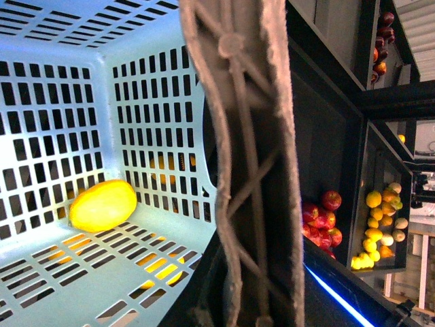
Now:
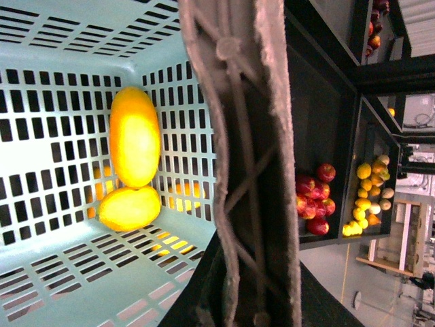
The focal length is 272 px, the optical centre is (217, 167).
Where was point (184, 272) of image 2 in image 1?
hidden
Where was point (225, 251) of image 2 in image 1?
on the gripper
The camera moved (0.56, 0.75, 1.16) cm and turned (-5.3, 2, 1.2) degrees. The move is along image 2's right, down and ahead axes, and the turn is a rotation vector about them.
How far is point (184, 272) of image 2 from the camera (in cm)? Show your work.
Same point in image 1: hidden, so can't triangulate
Depth ~ 25.8 cm
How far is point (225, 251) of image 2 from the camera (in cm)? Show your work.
Same point in image 1: it moves with the camera, so can't triangulate
Depth ~ 7.0 cm
